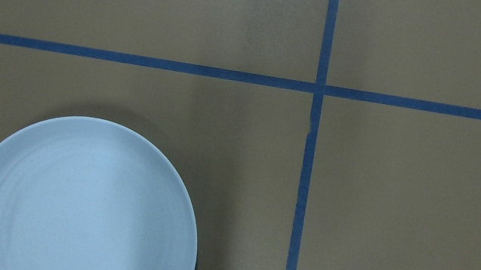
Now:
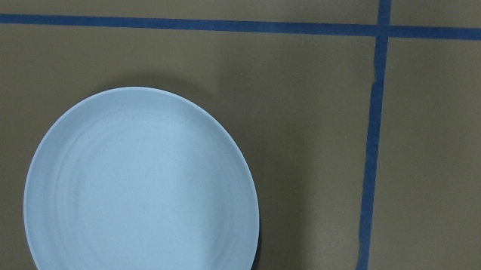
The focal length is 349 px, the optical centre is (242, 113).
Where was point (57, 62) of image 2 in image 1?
[5, 81]
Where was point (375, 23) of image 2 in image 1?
[314, 81]
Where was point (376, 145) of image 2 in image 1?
[306, 189]
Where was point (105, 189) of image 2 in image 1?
[43, 215]
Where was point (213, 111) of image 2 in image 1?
[162, 145]
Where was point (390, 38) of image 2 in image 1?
[325, 96]
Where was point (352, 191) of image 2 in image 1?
[283, 229]
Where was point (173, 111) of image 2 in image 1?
[123, 143]
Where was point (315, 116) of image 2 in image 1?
[256, 158]
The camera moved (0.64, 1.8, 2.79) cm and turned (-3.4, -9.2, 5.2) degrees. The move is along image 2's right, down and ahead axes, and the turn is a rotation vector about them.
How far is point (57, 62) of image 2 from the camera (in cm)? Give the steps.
Match in image 1: (5, 81)
Lens distortion: small
Without the rotation = (5, 81) rotated by (3.4, 9.2, -5.2) degrees = (76, 81)
Disparity in x = 76 - 57 = 19 px
Pixels from centre = 76 - 242 = -166 px
Depth = (focal length × move right - pixels from centre × move ahead) / disparity = (349 × 0.64 - (-166) × 2.79) / 19 = (223.36 - (-463.14)) / 19 = 686.5 / 19 = 36.1 cm
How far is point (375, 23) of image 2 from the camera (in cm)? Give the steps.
Match in image 1: (314, 81)
Lens distortion: small
Without the rotation = (314, 81) rotated by (3.4, 9.2, -5.2) degrees = (371, 49)
Disparity in y = 49 - 23 = 26 px
Pixels from centre = 49 - 113 = -64 px
Depth = (focal length × move down - pixels from centre × move ahead) / disparity = (349 × 1.8 - (-64) × 2.79) / 26 = (628.2 - (-178.56)) / 26 = 806.76 / 26 = 31.0 cm
